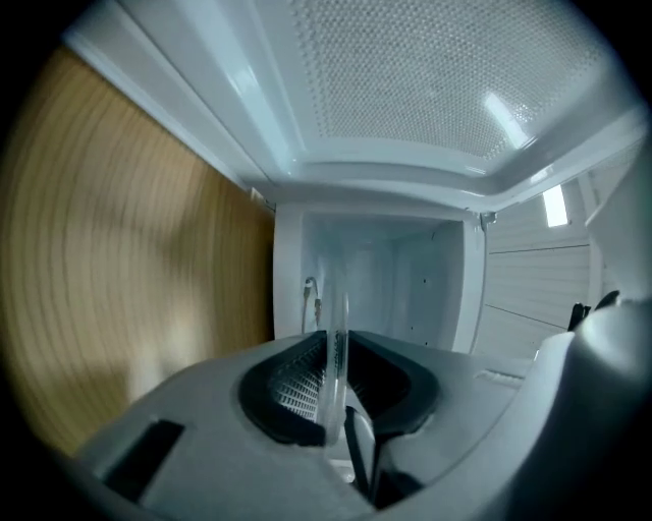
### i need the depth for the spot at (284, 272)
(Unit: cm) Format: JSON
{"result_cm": 14.8}

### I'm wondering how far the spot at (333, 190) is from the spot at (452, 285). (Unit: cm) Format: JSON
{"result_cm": 16.4}

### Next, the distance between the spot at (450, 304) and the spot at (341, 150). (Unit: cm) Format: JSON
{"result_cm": 18.8}

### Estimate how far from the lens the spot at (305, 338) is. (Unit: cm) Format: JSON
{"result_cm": 9.1}

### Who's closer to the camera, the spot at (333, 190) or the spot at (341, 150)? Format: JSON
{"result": "spot at (341, 150)"}

